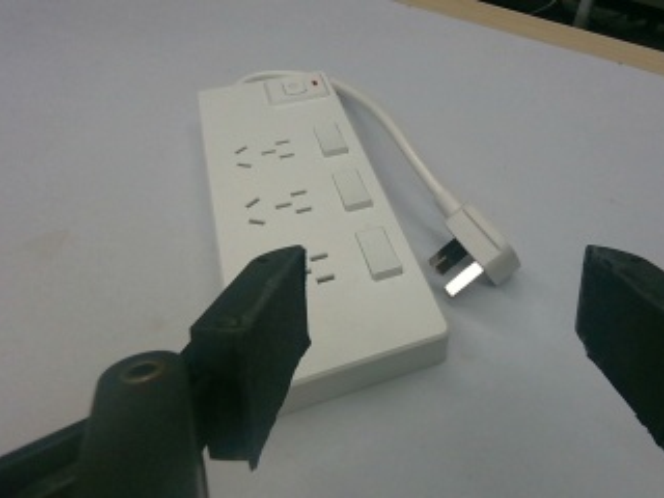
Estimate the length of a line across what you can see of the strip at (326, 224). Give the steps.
Actual span ~ 8.6 cm
Edges: (221, 273), (385, 197)
Span in pixels = sqrt((385 - 221)**2 + (273 - 197)**2) = 181 px
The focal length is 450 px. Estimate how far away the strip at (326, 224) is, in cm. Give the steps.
Distance from the camera = focal length * actual span / span in pixels = 450 * 8.6 / 181 = 21.4 cm
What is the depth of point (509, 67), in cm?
36.1
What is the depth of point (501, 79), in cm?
35.0
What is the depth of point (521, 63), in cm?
36.4
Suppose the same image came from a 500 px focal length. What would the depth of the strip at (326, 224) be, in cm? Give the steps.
Distance from the camera = focal length * actual span / span in pixels = 500 * 8.6 / 181 = 23.8 cm
